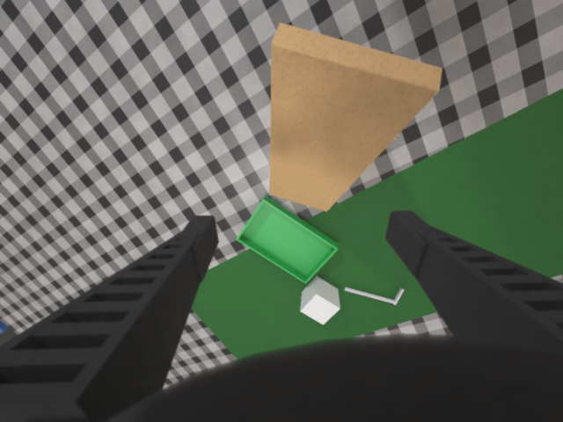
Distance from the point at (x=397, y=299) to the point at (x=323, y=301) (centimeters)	11
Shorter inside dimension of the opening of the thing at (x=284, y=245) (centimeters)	7
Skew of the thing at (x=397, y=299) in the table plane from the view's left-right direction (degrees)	12
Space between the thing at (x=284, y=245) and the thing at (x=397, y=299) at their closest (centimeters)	5
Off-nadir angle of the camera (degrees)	24
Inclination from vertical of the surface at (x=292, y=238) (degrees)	90
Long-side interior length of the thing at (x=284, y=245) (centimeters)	11
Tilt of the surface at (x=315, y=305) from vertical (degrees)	90
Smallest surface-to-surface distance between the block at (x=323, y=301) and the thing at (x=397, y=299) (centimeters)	1
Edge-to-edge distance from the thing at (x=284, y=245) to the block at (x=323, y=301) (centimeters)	1
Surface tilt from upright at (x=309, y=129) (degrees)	39
